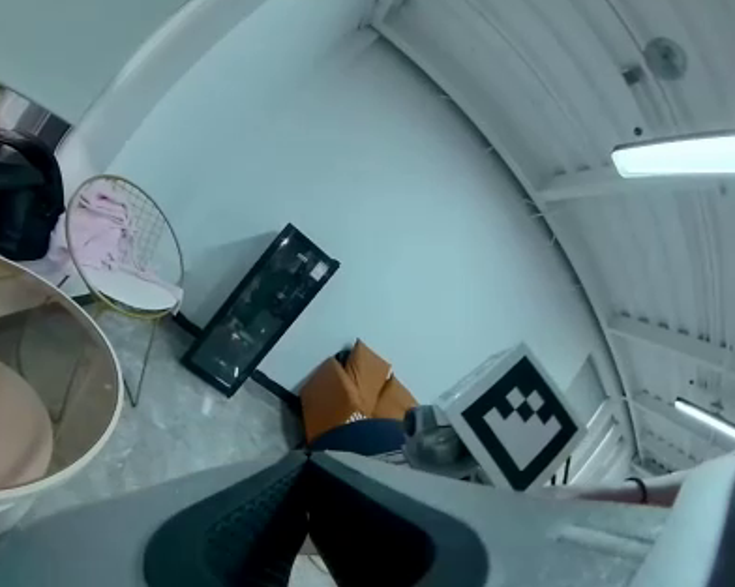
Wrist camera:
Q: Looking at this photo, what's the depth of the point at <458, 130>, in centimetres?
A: roughly 225.9 centimetres
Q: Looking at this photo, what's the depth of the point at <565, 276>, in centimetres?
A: roughly 291.3 centimetres
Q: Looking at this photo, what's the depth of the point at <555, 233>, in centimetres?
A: roughly 259.8 centimetres
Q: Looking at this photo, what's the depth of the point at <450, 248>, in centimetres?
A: roughly 237.6 centimetres
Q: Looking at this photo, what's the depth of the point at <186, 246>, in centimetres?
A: roughly 169.3 centimetres
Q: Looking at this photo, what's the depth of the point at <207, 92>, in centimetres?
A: roughly 92.6 centimetres
